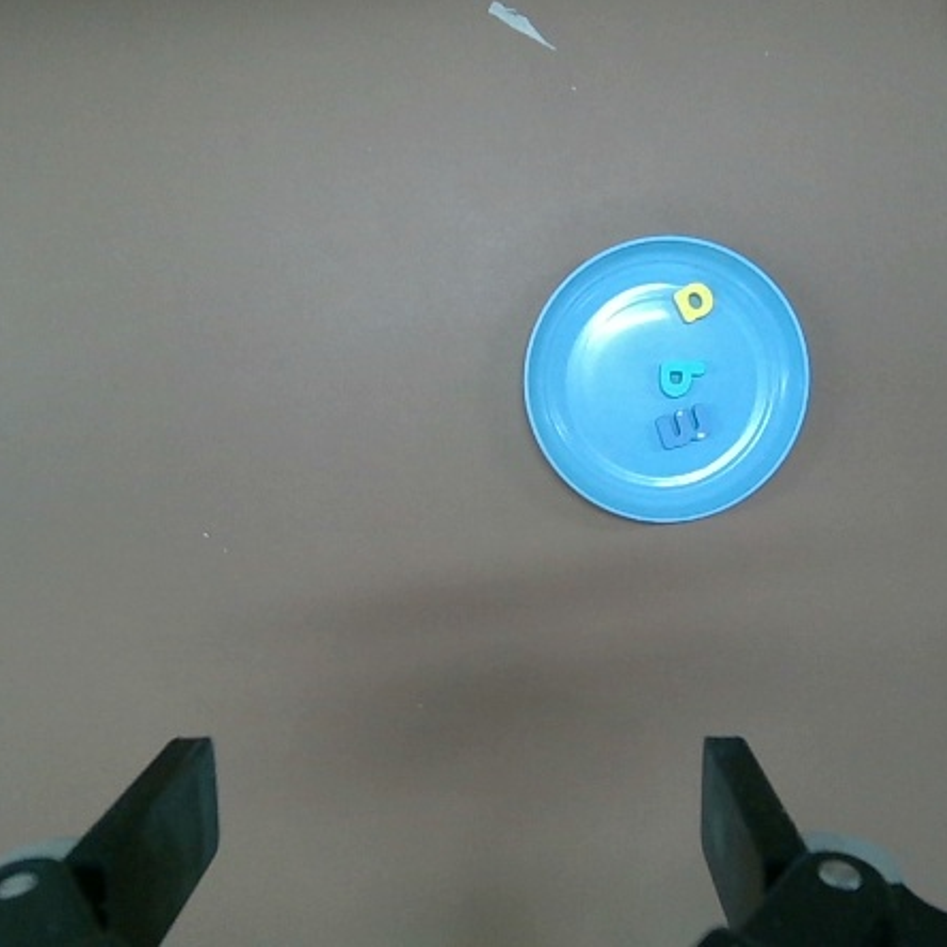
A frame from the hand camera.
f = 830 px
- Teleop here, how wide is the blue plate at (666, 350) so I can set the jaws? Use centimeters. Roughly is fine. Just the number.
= 20
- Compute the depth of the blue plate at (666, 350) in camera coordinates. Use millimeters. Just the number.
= 582
